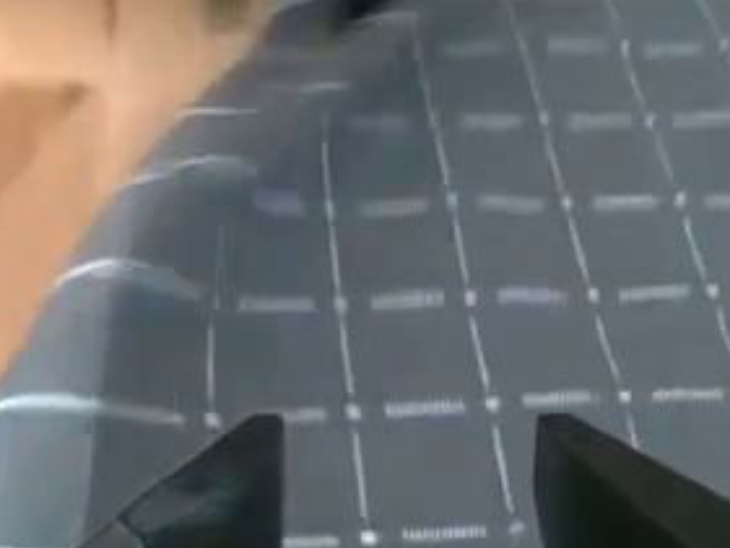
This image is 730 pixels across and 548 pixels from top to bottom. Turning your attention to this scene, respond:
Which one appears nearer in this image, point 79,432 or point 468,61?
point 79,432

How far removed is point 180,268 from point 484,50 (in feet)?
0.415

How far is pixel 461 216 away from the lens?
240mm

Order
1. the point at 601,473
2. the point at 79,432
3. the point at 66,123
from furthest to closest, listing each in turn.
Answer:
the point at 66,123
the point at 79,432
the point at 601,473

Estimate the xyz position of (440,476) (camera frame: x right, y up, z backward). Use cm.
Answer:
(1.8, -4.8, -19.7)

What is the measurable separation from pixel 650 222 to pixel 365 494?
11.8 cm

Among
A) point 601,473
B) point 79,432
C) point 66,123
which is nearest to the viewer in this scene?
point 601,473

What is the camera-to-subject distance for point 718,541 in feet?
0.228

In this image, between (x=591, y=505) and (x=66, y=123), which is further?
(x=66, y=123)

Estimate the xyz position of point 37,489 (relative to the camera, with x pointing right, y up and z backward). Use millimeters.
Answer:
(-73, -48, -182)

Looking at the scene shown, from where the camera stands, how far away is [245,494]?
0.077 m

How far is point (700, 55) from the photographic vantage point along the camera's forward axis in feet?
0.939

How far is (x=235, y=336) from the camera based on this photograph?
0.697ft

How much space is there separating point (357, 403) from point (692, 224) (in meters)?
0.115

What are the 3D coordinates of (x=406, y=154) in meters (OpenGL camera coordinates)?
(0.012, 0.035, -0.251)

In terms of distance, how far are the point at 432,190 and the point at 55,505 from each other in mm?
132

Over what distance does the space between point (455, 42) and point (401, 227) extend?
7.8 centimetres

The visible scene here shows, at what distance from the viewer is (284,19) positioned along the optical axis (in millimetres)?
273

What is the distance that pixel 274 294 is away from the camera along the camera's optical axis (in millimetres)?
220

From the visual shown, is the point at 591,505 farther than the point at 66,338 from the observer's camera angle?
No

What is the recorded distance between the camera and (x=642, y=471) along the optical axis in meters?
0.085

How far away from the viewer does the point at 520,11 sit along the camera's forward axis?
0.290 m

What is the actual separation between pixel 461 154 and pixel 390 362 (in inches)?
2.90
